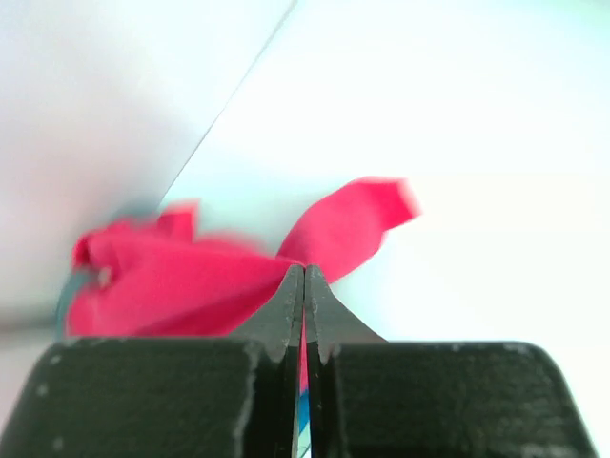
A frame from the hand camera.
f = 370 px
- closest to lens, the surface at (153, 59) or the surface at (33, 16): The surface at (33, 16).
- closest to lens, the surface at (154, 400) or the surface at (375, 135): The surface at (154, 400).
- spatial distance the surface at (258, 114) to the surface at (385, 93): 0.172 meters.
